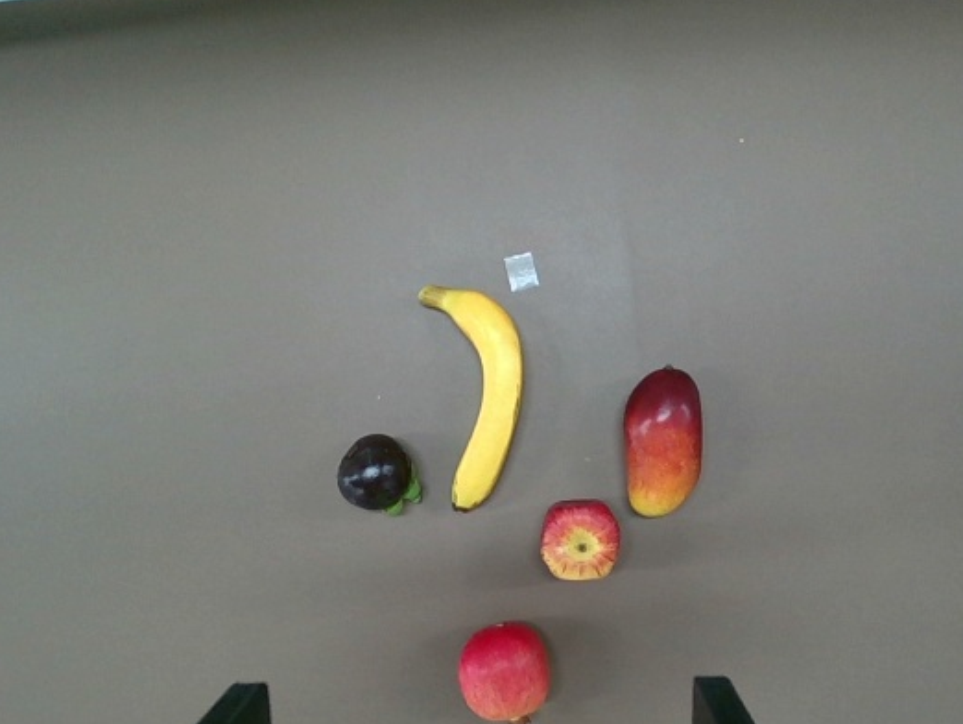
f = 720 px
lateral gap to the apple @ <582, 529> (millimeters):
right 49
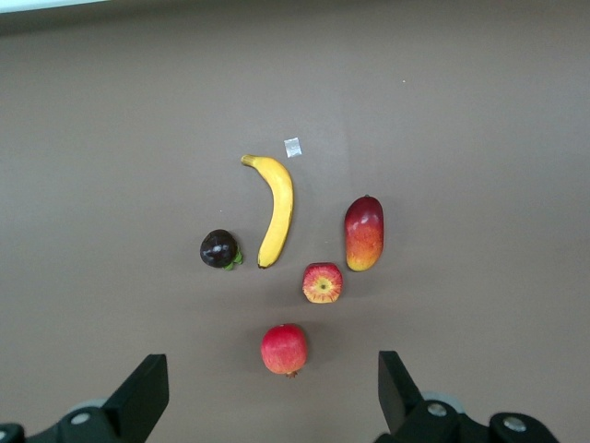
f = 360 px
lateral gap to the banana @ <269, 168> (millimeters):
left 36
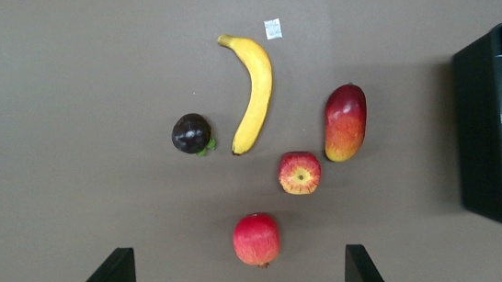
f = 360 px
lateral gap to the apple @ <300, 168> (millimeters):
right 62
